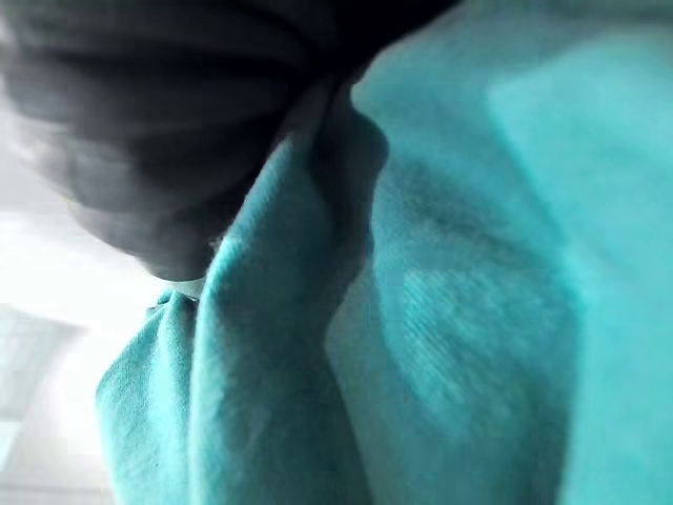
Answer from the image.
Please compute the straight-line distance between the surface at [419, 23] and the surface at [634, 67]. In millimeters, please.
Answer: 41 millimeters
Would you say the surface at [419, 23] lies more than 40 millimeters from where the camera is? True or false?
Answer: True
How far is the surface at [496, 406] from me, looking through this camera, in millimeters?
Answer: 40 millimeters
